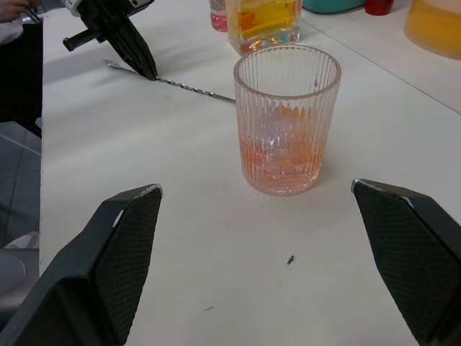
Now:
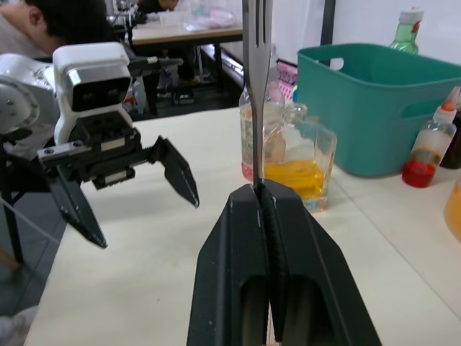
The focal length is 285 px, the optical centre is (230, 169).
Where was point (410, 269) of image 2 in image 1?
[378, 67]
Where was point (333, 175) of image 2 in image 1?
[302, 17]
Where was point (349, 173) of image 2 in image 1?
[317, 12]
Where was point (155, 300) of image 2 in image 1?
[160, 121]
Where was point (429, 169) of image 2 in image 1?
out of view
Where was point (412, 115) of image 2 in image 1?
out of view
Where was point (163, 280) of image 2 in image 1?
[162, 108]
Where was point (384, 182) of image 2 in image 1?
[349, 16]
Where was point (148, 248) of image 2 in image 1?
[139, 91]
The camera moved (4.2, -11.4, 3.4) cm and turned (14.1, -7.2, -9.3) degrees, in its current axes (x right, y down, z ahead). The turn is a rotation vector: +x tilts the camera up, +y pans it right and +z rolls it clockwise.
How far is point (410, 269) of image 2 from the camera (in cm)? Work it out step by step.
Same point in image 1: (378, 67)
Lens distortion: small
Corrected for the turn = (378, 67) rotated by (-14.1, 7.2, 9.3) degrees = (428, 164)
Parallax in y = 164 − 269 = -105 px
Pixels from centre = 164 − 169 = -5 px
Depth = (focal length × move down − pixels from centre × move ahead) / parallax = (285 × (-11.4) − (-5) × 3.4) / (-105) = (-3249 − (-17)) / (-105) = -3232 / (-105) = 30.8 cm
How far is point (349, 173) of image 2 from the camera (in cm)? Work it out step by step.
Same point in image 1: (317, 12)
Lens distortion: small
Corrected for the turn = (317, 12) rotated by (-14.1, 7.2, 9.3) degrees = (366, 106)
Parallax in y = 106 − 173 = -67 px
Pixels from centre = 106 − 169 = -63 px
Depth = (focal length × move down − pixels from centre × move ahead) / parallax = (285 × (-11.4) − (-63) × 3.4) / (-67) = (-3249 − (-214.2)) / (-67) = -3034.8 / (-67) = 45.3 cm
